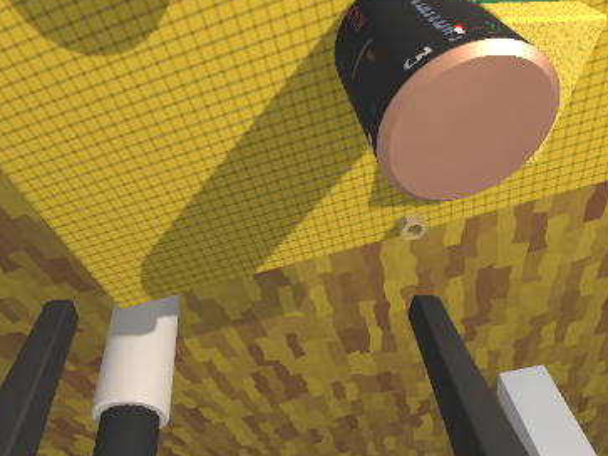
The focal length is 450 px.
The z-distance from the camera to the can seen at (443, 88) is 0.182 m.
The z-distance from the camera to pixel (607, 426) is 2.349 m.
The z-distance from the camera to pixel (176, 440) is 1.970 m.
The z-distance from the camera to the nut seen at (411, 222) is 0.364 m.
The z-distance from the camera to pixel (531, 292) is 1.543 m.
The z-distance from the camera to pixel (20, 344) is 1.396 m.
